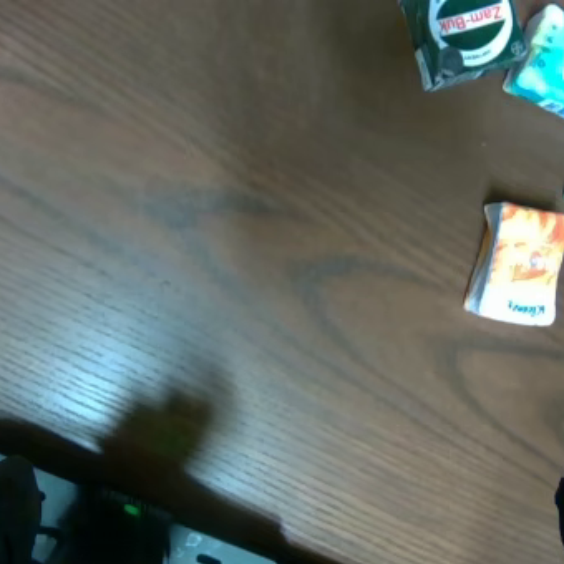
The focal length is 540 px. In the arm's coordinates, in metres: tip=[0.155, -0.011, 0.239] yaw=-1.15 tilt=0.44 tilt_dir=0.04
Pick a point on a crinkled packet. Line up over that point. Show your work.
Crinkled packet: at (528, 233)
Going straight down, the gripper lands at: (224, 331)
Offset right in the image ≈ 0.187 m
Offset up in the image ≈ 0.064 m
Image right, in the arm's axes = (cos(yaw), sin(yaw)) = (cos(-1.15), sin(-1.15)) = (0.408, -0.913)
Image up, in the arm's axes = (-sin(yaw), cos(yaw)) = (0.913, 0.408)
Move = offset right × image right + offset up × image up = 0.187 × (0.408, -0.913) + 0.064 × (0.913, 0.408) = (0.135, -0.145) m
Goal = tip + move = (0.155, -0.011) + (0.135, -0.145) = (0.290, -0.156) m
Length of the move = √(0.135² + (-0.145)²) = 0.198 m
Already lined up (within 0.02 m)? 0.198 ≥ 0.02, so no
